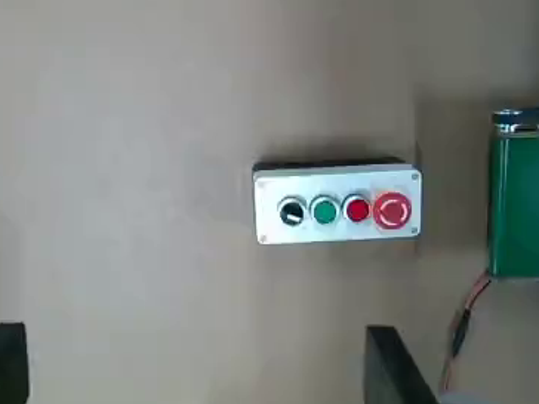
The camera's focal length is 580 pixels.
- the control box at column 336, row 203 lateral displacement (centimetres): right: 10.9
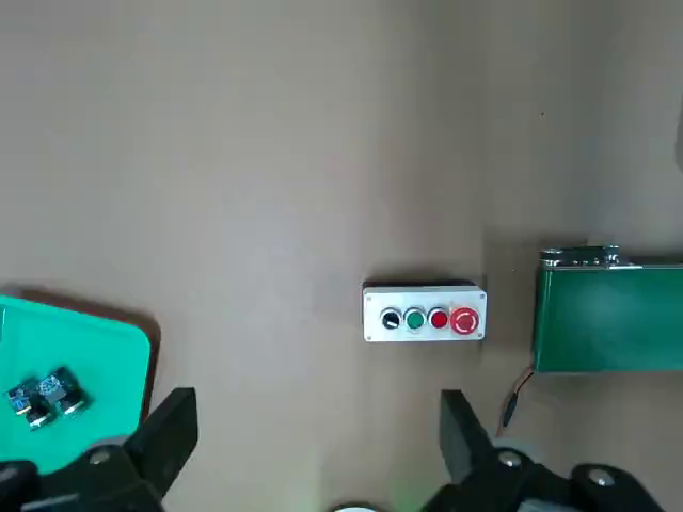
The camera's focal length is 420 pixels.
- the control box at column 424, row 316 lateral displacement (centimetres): right: 11.3
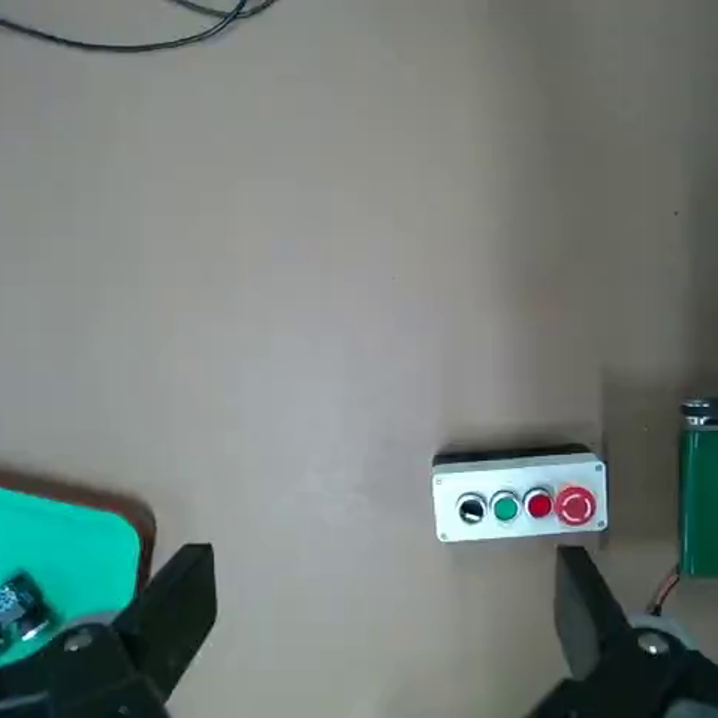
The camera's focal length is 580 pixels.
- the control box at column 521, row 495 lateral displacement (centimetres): right: 10.1
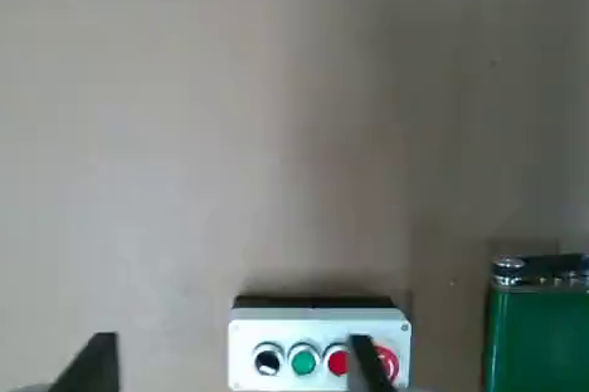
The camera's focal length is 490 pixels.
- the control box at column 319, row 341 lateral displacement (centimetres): right: 5.7
